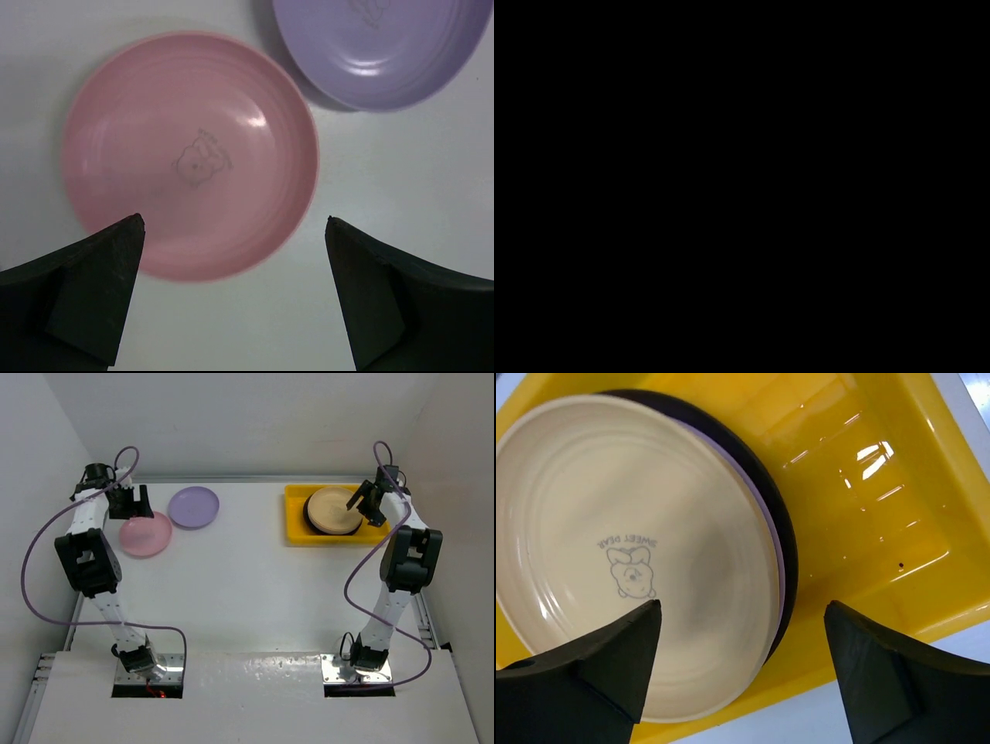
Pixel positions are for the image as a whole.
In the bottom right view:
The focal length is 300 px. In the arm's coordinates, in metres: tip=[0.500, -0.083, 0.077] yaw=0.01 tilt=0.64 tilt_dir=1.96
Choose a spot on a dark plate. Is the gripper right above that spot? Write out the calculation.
Dark plate: at (788, 539)
Spot straight below the gripper: (751, 594)
Offset right in the picture ≈ 0.015 m
Offset up in the picture ≈ 0.025 m
Picture right, in the arm's axes = (cos(yaw), sin(yaw)) = (cos(0.01), sin(0.01)) = (1.000, 0.010)
Picture up, in the arm's axes = (-sin(yaw), cos(yaw)) = (-0.010, 1.000)
Move = offset right * picture right + offset up * picture up = 0.015 * (1.000, 0.010) + 0.025 * (-0.010, 1.000) = (0.015, 0.025) m
Goal = tip + move = (0.500, -0.083) + (0.015, 0.025) = (0.515, -0.058) m
Length of the move = sqrt(0.015^2 + 0.025^2) = 0.029 m
Lined up (within 0.02 m)? 0.029 >= 0.02, so no
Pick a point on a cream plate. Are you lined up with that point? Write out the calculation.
Cream plate: at (627, 558)
Spot straight below the gripper: (751, 594)
Offset right in the picture ≈ -0.081 m
Offset up in the picture ≈ 0.013 m
Picture right, in the arm's axes = (cos(yaw), sin(yaw)) = (cos(0.01), sin(0.01)) = (1.000, 0.010)
Picture up, in the arm's axes = (-sin(yaw), cos(yaw)) = (-0.010, 1.000)
Move = offset right * picture right + offset up * picture up = -0.081 * (1.000, 0.010) + 0.013 * (-0.010, 1.000) = (-0.081, 0.012) m
Goal = tip + move = (0.500, -0.083) + (-0.081, 0.012) = (0.419, -0.071) m
Length of the move = sqrt((-0.081)^2 + 0.012^2) = 0.082 m
Lined up (within 0.02 m)? 0.082 >= 0.02, so no
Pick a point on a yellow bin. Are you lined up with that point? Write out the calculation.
Yellow bin: at (867, 489)
Spot straight below the gripper: (751, 594)
Offset right in the picture ≈ 0.062 m
Offset up in the picture ≈ 0.053 m
Picture right, in the arm's axes = (cos(yaw), sin(yaw)) = (cos(0.01), sin(0.01)) = (1.000, 0.010)
Picture up, in the arm's axes = (-sin(yaw), cos(yaw)) = (-0.010, 1.000)
Move = offset right * picture right + offset up * picture up = 0.062 * (1.000, 0.010) + 0.053 * (-0.010, 1.000) = (0.061, 0.054) m
Goal = tip + move = (0.500, -0.083) + (0.061, 0.054) = (0.561, -0.029) m
Length of the move = sqrt(0.061^2 + 0.054^2) = 0.081 m
Lined up (within 0.02 m)? 0.081 >= 0.02, so no
